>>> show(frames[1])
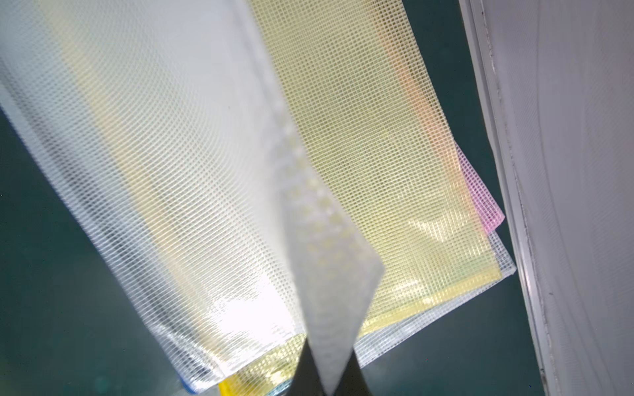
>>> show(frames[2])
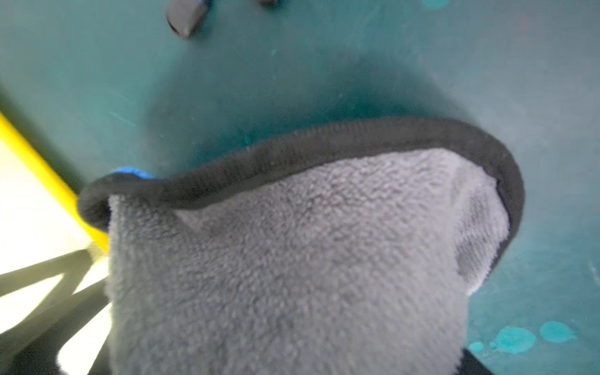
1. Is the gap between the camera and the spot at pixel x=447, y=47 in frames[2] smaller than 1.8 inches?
no
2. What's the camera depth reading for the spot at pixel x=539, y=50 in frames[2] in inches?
3.3 inches
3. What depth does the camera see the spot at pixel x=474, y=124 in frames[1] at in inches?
7.3 inches
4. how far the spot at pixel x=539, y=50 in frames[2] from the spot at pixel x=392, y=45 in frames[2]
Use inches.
1.9 inches
